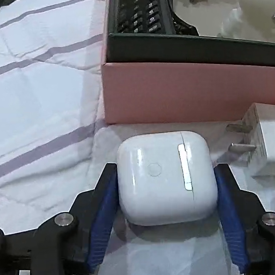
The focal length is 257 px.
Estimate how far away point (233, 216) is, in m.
0.079
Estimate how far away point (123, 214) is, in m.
0.102
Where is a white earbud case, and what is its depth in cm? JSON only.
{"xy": [164, 176], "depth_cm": 10.5}
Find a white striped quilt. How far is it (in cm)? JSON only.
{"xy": [4, 113], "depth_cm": 12.9}
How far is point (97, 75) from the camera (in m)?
0.161
